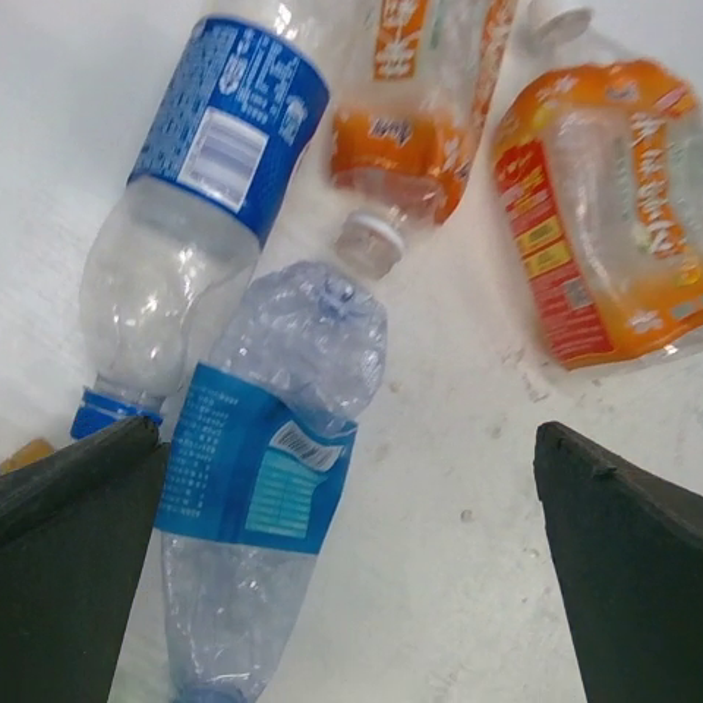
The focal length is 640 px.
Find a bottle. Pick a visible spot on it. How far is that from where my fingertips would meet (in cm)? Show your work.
Where the fingertips would meet: pixel (345, 431), depth ≈ 14.9 cm
Bottle: pixel (182, 235), depth ≈ 23.9 cm
Forward = object depth − fingertip depth = 23.9 − 14.9 = 9.0 cm
Right of the fingertips ≈ -6.5 cm
Down from the fingertips ≈ -6.4 cm
Total distance = √(forward² + right² + down²) = √(9.0² + (-6.5)² + (-6.4)²) = 12.8 cm
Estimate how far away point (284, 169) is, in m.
0.253
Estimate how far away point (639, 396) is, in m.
0.373
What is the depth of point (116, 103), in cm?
27.5
